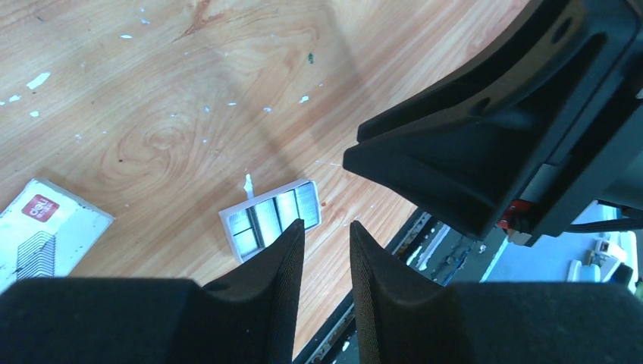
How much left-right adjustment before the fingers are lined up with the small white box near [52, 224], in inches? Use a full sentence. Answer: The lateral offset of the small white box near [52, 224] from the gripper fingertips is 4.1 in left.
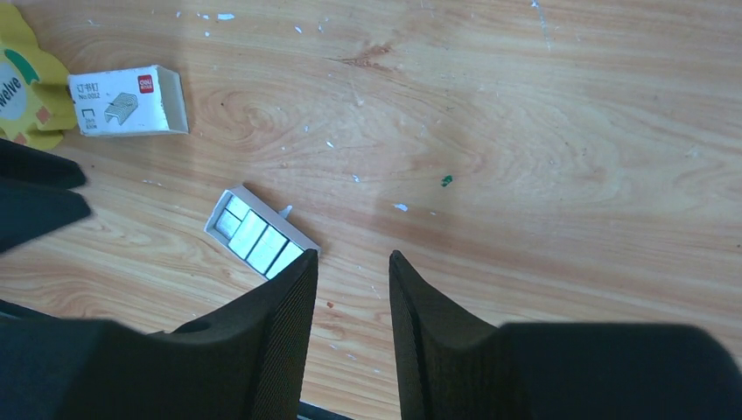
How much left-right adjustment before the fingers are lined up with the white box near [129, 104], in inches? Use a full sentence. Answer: The lateral offset of the white box near [129, 104] from the gripper fingertips is 4.5 in left.
